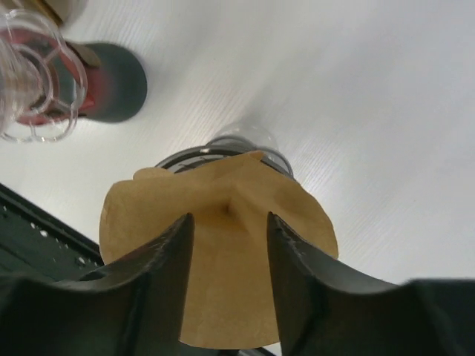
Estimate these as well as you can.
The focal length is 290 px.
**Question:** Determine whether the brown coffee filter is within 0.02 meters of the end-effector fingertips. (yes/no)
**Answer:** no

